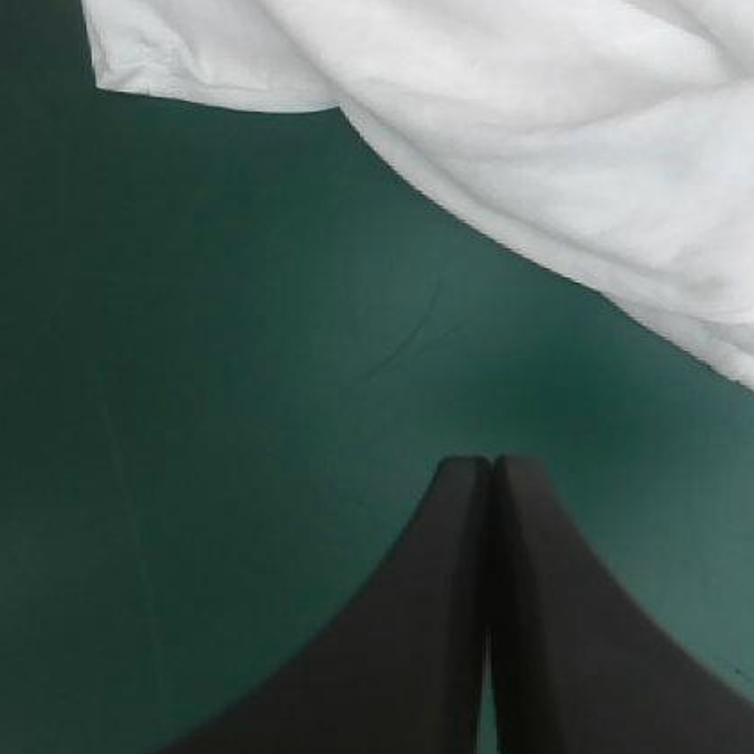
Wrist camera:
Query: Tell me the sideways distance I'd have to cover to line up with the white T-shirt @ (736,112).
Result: Right: 6.6 centimetres
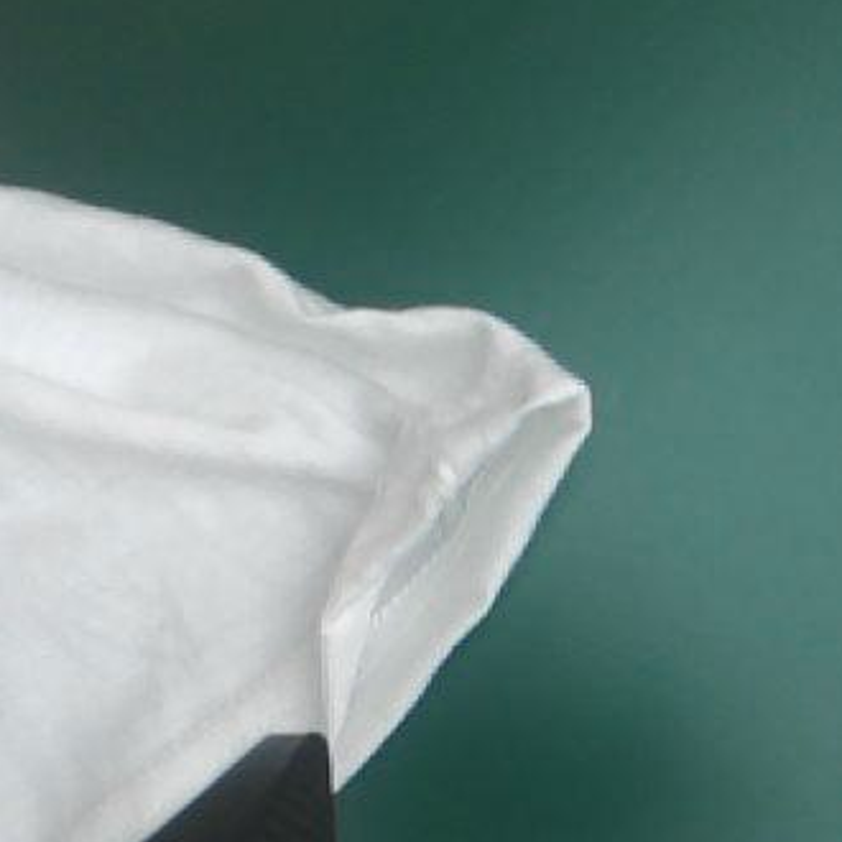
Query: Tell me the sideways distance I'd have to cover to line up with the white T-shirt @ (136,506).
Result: Left: 7.7 centimetres
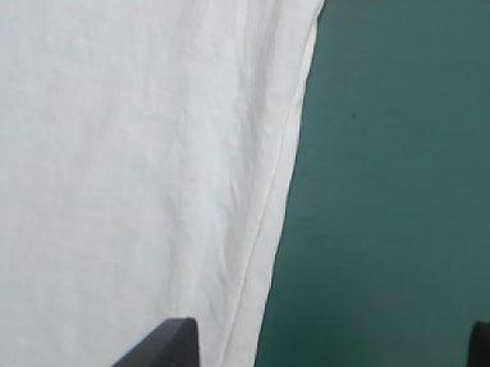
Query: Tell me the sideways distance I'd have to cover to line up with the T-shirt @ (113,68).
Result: Left: 10.1 centimetres
